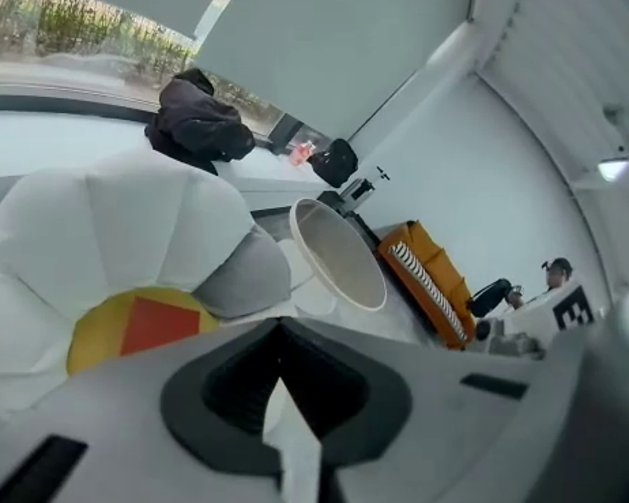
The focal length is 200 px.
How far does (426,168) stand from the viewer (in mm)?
2455

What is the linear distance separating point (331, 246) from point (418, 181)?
2.005 metres

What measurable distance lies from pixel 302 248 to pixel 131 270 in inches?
20.57

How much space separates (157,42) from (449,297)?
3.545 metres

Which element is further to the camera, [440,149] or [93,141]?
[440,149]

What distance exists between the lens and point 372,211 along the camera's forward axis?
2885mm

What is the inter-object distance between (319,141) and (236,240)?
1.428 m

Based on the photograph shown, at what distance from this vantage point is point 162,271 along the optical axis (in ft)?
1.576

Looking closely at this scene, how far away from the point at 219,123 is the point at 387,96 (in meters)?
1.681

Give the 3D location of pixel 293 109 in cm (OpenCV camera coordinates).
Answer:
(-8.8, -74.7, 92.7)

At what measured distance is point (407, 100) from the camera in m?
1.571

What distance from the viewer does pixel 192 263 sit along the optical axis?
515 mm

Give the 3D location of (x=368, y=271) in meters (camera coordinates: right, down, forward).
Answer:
(0.290, 0.112, 1.130)

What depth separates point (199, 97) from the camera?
49.8 cm

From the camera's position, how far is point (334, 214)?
116.7cm

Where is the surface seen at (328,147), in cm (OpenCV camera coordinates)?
(14.5, -87.2, 162.1)

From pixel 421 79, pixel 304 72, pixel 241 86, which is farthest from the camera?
pixel 421 79

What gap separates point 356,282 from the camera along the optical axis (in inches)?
44.65

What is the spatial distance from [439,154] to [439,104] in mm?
669

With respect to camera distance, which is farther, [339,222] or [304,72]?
[339,222]

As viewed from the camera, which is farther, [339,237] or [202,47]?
[339,237]

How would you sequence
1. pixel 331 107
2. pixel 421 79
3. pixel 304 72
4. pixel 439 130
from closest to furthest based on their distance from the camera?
1. pixel 304 72
2. pixel 331 107
3. pixel 421 79
4. pixel 439 130

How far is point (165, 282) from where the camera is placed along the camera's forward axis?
1.629ft
